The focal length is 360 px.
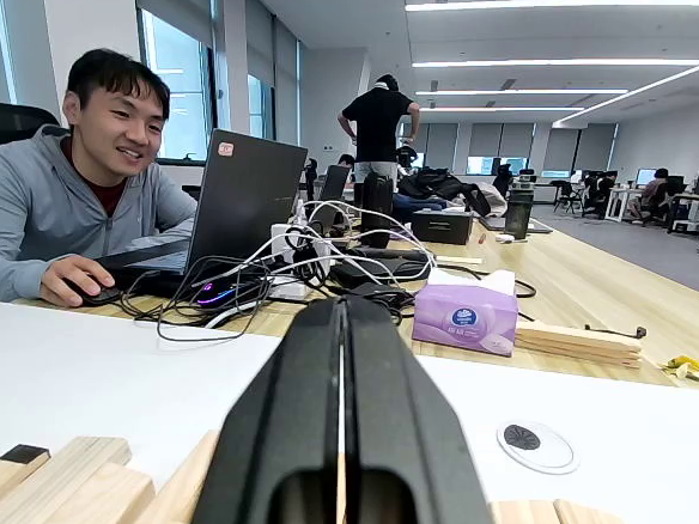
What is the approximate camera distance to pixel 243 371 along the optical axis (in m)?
0.369

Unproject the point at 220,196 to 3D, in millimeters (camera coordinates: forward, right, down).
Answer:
(583, -206, -104)

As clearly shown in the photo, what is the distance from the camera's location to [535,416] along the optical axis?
1.043ft

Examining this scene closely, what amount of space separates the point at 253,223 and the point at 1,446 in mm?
507

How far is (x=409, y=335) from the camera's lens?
0.487 metres

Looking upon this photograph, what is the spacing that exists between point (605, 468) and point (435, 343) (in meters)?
0.221

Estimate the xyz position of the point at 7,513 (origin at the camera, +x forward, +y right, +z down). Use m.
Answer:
(0.178, -0.183, 0.134)

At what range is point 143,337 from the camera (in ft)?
1.410

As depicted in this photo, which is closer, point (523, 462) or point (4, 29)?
point (523, 462)

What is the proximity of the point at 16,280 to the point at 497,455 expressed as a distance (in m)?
0.724

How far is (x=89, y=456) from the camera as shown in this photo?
22.4 centimetres

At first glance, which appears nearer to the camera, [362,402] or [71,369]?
[362,402]

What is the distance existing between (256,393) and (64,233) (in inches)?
36.48

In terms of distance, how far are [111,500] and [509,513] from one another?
0.226m

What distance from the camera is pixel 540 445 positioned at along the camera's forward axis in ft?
0.924

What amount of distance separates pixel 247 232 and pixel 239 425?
67.2cm

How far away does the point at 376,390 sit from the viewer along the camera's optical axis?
2.50 inches

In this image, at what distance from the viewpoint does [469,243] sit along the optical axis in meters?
1.176

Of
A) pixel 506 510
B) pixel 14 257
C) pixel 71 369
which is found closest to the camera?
pixel 506 510

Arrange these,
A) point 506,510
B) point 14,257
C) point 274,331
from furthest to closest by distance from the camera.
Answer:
point 14,257 > point 274,331 > point 506,510

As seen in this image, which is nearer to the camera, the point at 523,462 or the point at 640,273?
the point at 523,462

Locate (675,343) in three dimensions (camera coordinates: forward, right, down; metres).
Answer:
(0.490, 0.439, 0.111)

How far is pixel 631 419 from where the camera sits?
0.319m
